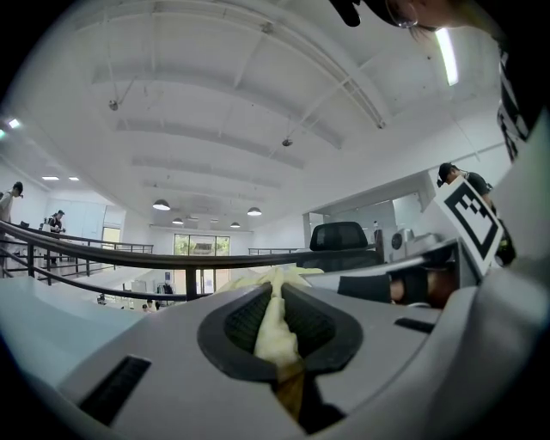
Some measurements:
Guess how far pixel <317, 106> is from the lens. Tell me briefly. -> 197 cm from the camera.
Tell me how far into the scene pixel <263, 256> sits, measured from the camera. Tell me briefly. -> Maybe 85 cm.
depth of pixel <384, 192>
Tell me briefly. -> I'd estimate 344 cm.
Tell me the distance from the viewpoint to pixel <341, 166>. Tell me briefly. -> I'd estimate 310 cm.
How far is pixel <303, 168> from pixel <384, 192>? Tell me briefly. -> I'd say 286 cm.
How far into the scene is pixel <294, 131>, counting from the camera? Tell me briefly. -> I'd say 276 cm.
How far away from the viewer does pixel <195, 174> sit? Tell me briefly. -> About 404 cm from the camera.
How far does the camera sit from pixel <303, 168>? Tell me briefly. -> I'd estimate 428 cm.
